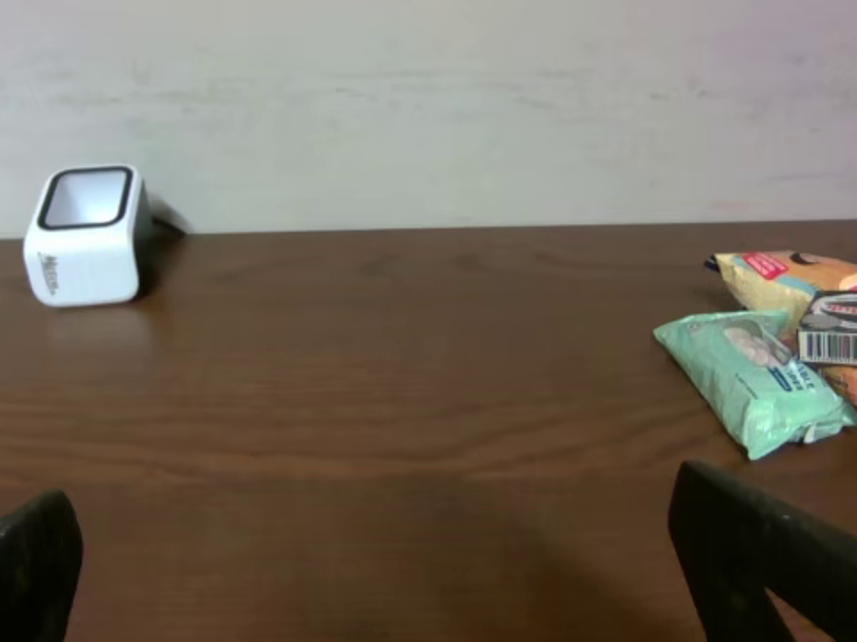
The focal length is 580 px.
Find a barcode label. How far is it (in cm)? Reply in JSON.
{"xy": [825, 346], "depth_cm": 32.7}
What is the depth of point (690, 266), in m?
0.53
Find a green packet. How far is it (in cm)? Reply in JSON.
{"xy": [779, 407], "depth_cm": 31.9}
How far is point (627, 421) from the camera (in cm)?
35.3
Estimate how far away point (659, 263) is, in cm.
53.3
